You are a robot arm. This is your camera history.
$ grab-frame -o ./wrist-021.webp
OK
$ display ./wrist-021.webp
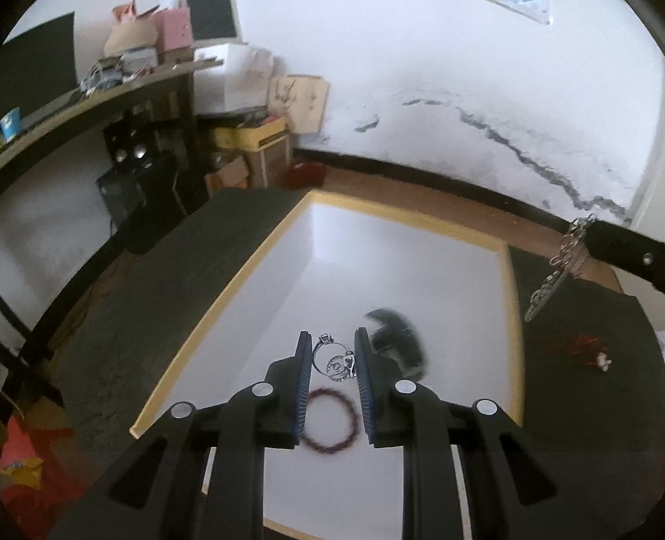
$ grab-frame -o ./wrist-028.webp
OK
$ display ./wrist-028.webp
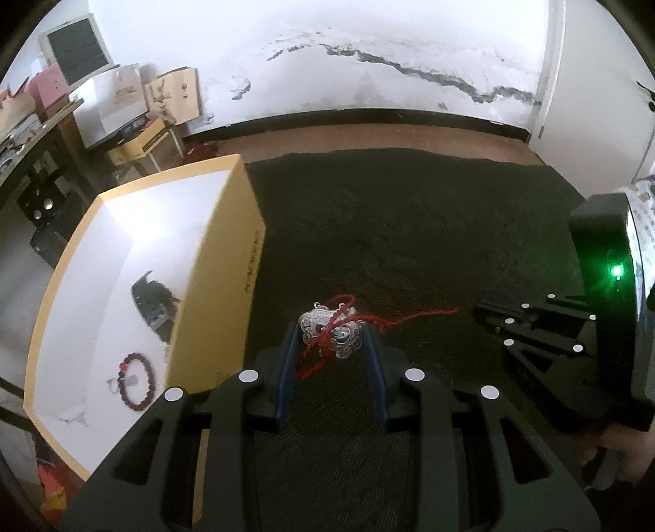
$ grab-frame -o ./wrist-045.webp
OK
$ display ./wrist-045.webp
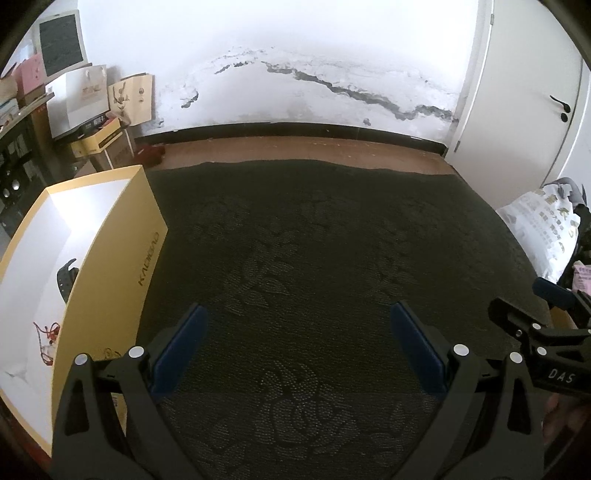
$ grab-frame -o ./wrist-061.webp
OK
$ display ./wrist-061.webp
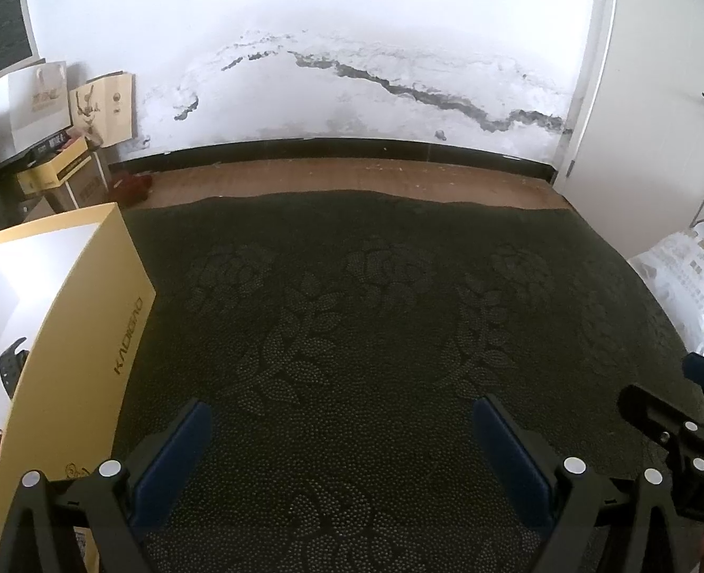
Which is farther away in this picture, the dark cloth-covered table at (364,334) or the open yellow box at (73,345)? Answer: The dark cloth-covered table lies farther out.
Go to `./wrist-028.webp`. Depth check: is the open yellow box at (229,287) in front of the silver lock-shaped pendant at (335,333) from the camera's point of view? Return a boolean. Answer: False
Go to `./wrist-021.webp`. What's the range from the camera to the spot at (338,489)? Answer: The spot at (338,489) sits about 18.1 cm away.
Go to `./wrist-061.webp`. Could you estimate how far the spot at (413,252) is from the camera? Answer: Somewhere near 34.7 cm.
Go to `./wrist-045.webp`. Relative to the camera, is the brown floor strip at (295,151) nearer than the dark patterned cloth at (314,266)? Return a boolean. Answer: False
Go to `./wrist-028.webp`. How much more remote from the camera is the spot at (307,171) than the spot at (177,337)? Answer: Depth difference is 25.2 cm.
